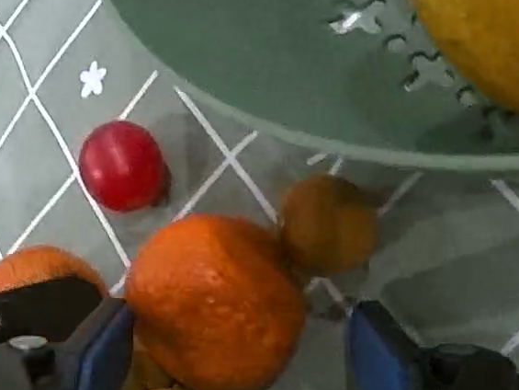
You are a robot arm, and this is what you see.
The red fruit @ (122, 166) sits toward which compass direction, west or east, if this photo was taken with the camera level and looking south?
east

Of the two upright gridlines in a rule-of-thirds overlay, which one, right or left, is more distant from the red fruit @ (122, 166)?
right

